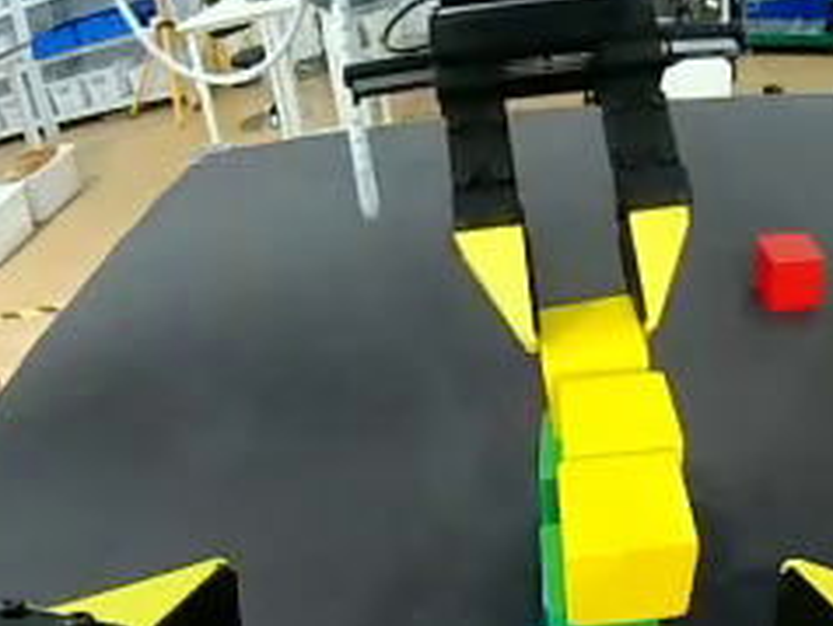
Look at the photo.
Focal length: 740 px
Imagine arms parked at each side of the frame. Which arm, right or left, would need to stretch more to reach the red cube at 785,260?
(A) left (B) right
A
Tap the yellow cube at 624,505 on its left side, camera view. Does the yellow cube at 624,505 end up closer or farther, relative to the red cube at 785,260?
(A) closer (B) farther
A
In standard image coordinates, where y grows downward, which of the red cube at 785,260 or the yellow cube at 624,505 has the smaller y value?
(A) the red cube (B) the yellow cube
A
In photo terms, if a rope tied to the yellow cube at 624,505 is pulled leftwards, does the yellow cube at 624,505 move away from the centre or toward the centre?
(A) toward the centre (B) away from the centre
A
